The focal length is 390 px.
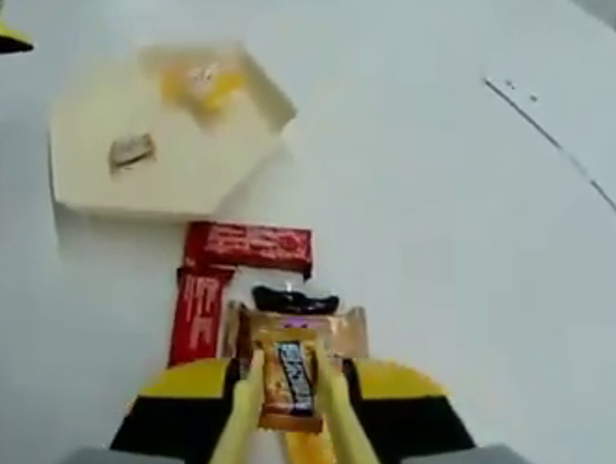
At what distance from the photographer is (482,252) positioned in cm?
27.7

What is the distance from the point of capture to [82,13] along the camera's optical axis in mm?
450

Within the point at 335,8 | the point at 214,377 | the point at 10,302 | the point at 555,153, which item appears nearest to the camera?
the point at 214,377

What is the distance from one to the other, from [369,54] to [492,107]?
0.499 ft

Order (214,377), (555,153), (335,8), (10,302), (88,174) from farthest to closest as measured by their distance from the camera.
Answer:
(335,8)
(555,153)
(88,174)
(10,302)
(214,377)

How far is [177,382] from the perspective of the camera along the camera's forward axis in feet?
0.301

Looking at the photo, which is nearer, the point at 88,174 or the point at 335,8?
the point at 88,174

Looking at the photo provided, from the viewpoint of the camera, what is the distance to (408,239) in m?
0.279

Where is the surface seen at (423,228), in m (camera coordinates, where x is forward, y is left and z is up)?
(0.286, -0.087, 0.002)

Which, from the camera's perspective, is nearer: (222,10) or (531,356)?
(531,356)

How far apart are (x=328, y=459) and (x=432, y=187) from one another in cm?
22.0

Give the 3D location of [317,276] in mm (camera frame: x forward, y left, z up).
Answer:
(259, -6, -30)

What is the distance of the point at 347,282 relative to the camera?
0.258m

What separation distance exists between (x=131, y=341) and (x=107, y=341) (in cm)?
1.7

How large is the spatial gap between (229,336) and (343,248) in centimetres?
10.0

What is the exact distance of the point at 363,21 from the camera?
1.498ft

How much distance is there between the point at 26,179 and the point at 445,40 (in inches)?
20.16

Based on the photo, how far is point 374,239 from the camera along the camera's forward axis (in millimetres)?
278

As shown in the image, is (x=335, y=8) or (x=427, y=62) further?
(x=335, y=8)

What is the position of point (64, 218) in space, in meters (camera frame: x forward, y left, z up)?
(0.265, 0.191, 0.006)

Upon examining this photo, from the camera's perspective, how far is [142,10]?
45.4 centimetres

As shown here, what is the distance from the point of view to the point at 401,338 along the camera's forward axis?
0.239 meters

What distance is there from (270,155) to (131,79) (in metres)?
0.171
